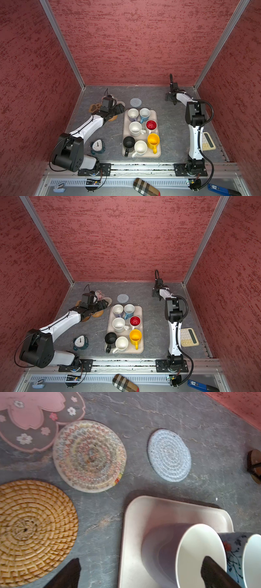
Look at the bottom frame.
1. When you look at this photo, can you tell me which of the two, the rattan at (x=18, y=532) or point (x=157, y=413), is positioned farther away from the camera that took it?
point (x=157, y=413)
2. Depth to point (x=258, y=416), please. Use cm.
48.0
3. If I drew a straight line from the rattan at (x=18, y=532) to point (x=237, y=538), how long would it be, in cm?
27.7
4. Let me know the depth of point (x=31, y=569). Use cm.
17.5
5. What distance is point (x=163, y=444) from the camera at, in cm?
28.4
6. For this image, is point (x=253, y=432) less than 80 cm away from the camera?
yes
